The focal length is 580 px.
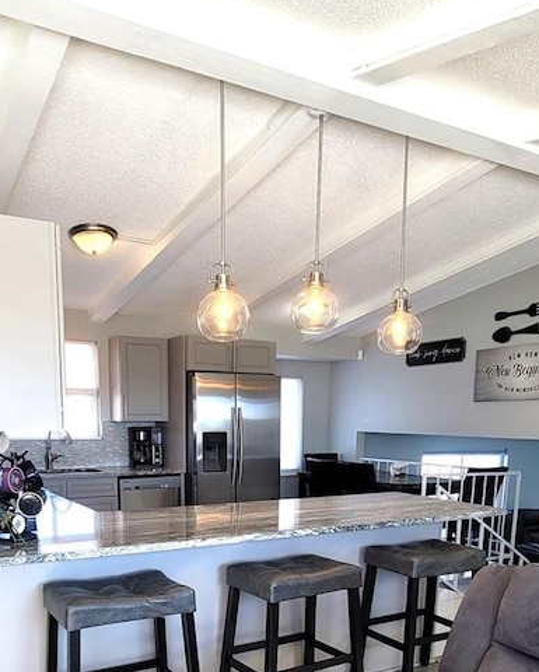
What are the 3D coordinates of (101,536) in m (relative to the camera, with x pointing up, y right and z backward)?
(-0.81, -0.69, -2.41)

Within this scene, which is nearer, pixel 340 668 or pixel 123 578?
pixel 123 578

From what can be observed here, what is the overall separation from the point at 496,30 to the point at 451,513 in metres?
2.31

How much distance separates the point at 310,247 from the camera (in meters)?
4.84

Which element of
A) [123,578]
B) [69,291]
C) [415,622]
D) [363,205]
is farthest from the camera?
[69,291]

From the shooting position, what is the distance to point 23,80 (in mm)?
2414

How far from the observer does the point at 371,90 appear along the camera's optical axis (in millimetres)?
2771

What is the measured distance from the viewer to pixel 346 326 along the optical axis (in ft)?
21.6

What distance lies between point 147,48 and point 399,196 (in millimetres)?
2501

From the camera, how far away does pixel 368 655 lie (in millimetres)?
3232

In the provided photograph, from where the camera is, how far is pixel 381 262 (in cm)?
531

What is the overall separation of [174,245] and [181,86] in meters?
1.51

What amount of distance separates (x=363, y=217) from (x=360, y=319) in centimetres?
207

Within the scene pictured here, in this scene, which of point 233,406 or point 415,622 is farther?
point 233,406

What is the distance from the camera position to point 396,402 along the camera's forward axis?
272 inches

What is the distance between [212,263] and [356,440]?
3596 millimetres

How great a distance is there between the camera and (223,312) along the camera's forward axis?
2905 millimetres

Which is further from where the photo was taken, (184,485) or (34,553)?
(184,485)

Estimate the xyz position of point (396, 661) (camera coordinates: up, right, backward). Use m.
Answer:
(-1.77, 0.69, -3.34)

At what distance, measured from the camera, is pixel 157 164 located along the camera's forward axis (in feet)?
11.1

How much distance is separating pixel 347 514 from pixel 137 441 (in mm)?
3347

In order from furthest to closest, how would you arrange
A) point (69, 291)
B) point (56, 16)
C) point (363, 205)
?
point (69, 291), point (363, 205), point (56, 16)

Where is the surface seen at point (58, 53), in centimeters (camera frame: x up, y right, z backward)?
(116, -87, -231)
